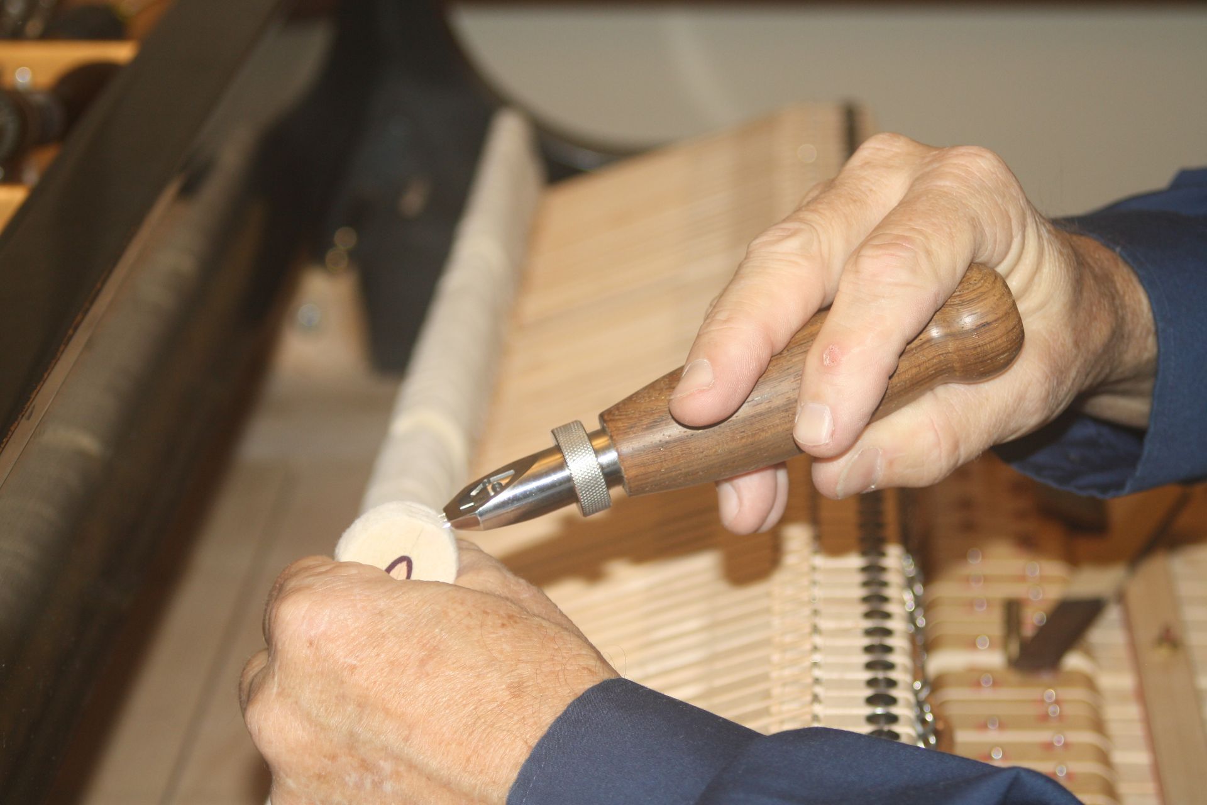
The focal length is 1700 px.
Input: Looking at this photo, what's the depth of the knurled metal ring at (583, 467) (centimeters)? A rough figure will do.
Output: 47
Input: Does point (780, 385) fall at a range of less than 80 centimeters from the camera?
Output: yes
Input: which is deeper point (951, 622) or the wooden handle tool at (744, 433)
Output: point (951, 622)
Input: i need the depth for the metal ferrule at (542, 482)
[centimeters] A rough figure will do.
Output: 48
